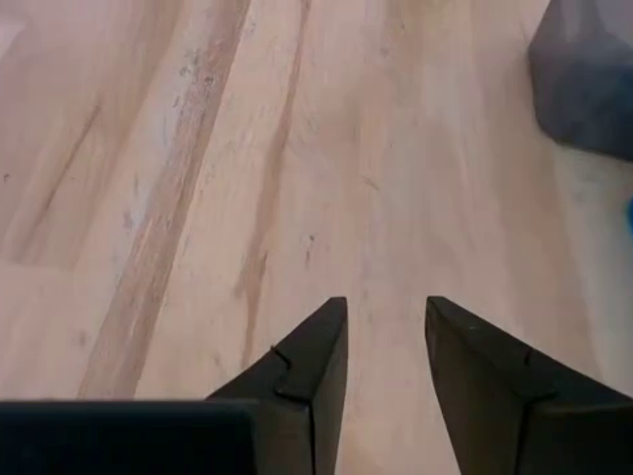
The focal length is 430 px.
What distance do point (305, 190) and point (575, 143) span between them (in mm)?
206

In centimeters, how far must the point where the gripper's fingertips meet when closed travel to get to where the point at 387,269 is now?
13.3

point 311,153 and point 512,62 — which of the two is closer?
point 311,153

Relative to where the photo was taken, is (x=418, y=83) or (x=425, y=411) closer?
(x=425, y=411)

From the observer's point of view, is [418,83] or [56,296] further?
[418,83]

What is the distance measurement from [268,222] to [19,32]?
0.22 meters

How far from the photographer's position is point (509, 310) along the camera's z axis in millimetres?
234

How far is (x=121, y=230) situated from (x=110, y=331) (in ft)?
0.18

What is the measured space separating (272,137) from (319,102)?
0.155ft

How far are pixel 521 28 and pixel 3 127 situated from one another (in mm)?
403

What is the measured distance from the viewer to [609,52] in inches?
10.18

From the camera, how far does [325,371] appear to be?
0.07 metres

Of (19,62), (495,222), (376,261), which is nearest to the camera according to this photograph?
(376,261)

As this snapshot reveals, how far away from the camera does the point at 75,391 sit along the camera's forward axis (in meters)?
0.19

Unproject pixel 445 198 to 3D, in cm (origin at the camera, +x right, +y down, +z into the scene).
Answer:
(8.2, -2.5, 26.8)

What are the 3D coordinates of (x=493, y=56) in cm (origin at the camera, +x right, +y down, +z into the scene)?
(14.8, -15.1, 34.6)

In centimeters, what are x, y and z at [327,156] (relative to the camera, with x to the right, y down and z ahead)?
(0.8, -5.2, 27.5)

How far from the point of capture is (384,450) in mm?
193

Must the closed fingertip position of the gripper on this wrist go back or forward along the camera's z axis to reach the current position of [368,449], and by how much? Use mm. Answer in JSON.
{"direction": "forward", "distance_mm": 85}

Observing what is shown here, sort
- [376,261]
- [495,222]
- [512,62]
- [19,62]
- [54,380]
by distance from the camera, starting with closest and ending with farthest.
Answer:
1. [54,380]
2. [376,261]
3. [495,222]
4. [19,62]
5. [512,62]

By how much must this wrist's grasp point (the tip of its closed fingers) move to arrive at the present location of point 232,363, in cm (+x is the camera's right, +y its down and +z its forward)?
(-5.7, 4.1, 9.7)

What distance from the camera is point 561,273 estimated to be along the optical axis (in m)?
0.25

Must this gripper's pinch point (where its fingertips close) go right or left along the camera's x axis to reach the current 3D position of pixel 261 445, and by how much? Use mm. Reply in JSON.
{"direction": "left", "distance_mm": 22}

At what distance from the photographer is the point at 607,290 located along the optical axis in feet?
0.81

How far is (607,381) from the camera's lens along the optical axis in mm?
219

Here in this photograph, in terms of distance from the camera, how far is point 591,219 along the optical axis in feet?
0.89
